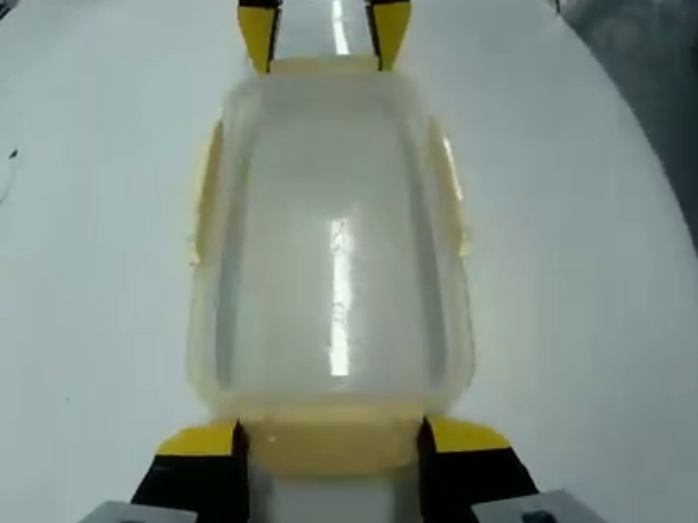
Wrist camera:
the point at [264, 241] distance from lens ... 6.8 inches
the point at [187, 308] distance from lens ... 6.7 inches
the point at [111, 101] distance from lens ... 9.2 inches
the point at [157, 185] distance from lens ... 7.9 inches
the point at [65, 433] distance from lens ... 5.5 inches
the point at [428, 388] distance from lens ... 6.2 inches
